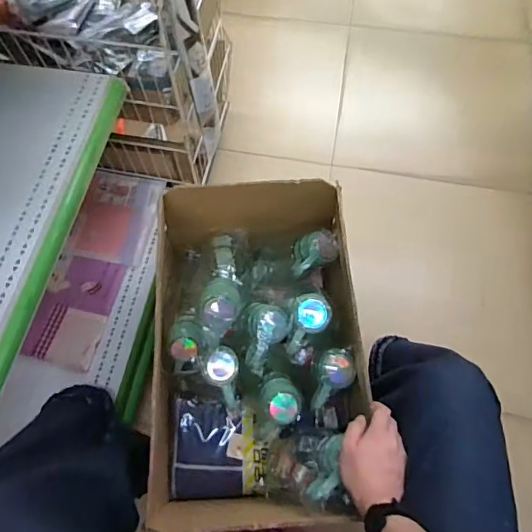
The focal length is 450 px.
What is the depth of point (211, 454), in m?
0.800
